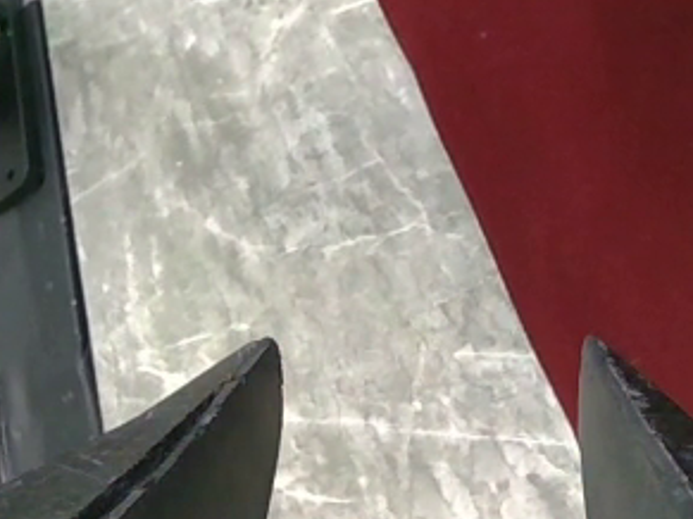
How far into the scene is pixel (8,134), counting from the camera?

Looks like 0.535 meters.

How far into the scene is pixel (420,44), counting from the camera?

Looks like 0.365 meters.

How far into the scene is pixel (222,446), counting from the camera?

Looks like 0.117 meters.

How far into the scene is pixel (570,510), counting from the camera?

Looks like 0.301 meters.

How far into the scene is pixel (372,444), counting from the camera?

Looks like 0.356 meters.

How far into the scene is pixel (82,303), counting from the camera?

Looks like 0.488 meters.

